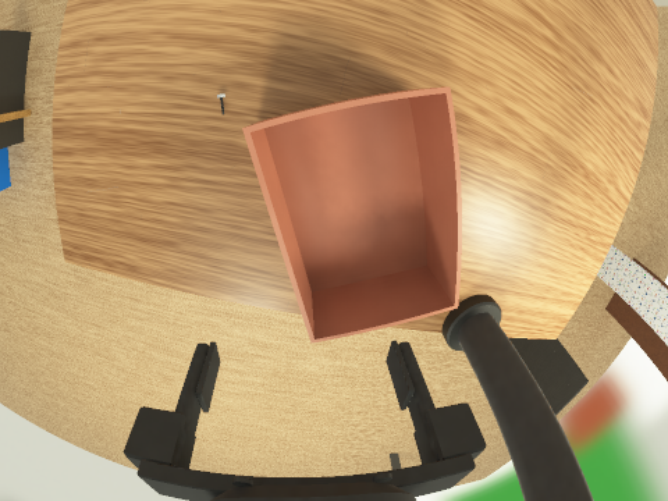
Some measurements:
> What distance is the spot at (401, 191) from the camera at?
Maybe 28.2 centimeters.
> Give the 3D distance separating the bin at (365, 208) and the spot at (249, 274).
14.2 centimeters or so.
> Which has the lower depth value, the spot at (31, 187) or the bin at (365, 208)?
The bin at (365, 208) is closer to the camera.
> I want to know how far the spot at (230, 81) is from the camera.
Its depth is about 21.7 centimeters.
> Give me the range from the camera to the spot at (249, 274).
That's 31.0 centimeters.
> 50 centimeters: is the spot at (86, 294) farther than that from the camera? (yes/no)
yes
